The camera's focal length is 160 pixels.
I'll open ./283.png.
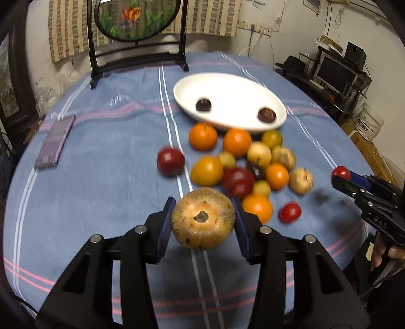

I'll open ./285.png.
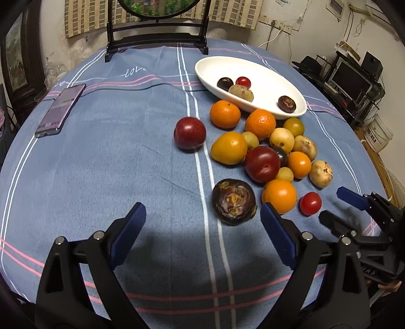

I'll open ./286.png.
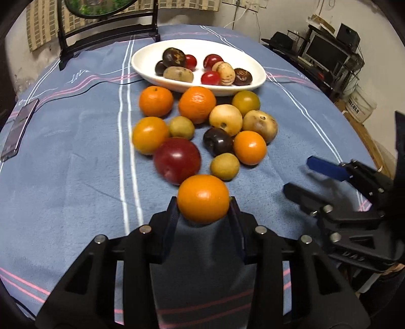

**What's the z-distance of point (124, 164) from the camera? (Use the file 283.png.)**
21.3 centimeters.

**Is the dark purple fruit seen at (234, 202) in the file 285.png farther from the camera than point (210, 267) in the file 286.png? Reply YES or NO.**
YES.

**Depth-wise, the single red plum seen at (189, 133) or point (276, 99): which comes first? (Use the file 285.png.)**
The single red plum seen at (189, 133).

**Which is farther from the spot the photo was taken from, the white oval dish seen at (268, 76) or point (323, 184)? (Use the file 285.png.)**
The white oval dish seen at (268, 76).

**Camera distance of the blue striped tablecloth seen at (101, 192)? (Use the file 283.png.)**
17.8 centimeters.

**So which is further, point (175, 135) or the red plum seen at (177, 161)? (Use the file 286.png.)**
Point (175, 135).

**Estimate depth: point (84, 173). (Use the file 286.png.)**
13.0 centimeters.

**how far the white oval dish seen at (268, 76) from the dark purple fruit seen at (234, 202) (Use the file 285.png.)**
37.5 centimeters.

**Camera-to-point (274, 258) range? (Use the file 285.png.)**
12.0 centimeters.

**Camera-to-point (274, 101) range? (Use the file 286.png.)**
24.4 centimeters.

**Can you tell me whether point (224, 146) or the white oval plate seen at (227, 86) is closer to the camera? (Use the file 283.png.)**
Point (224, 146).

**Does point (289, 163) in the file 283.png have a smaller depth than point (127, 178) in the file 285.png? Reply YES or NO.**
NO.

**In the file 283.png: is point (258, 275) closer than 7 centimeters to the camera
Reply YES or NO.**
NO.

